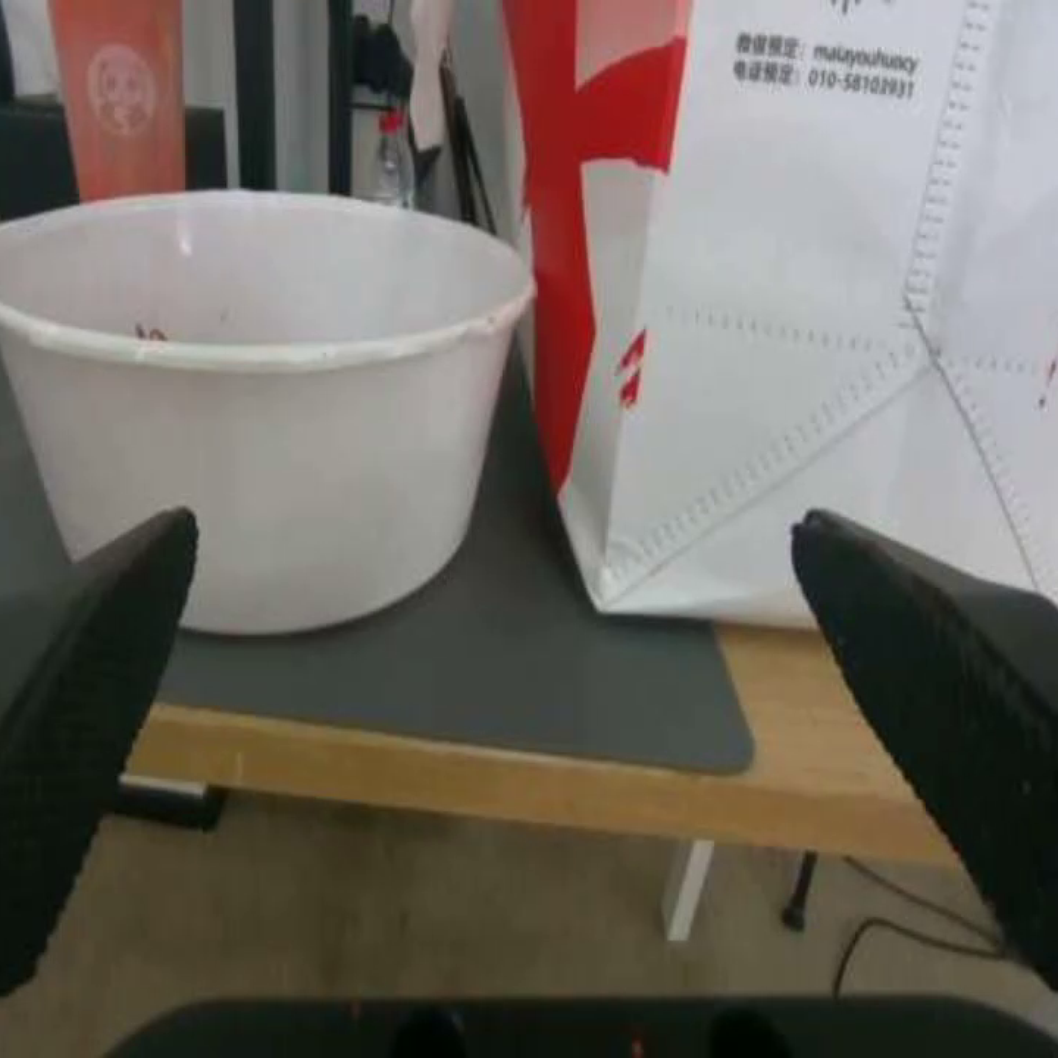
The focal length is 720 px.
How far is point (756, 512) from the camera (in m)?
0.27
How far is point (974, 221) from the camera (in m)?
0.24
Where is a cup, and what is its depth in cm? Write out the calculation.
Location: (121, 46)
Opposite edges: (66, 100), (183, 97)
Size in pixels = √((183 − 66)² + (100 − 97)²) = 117 px
Real size ≈ 6.9 cm
Depth = focal length × real size ÷ size in pixels = 720 × 6.9 ÷ 117 = 42.5 cm
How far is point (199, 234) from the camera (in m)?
0.40
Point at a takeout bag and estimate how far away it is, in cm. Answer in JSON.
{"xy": [826, 232], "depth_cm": 24.2}
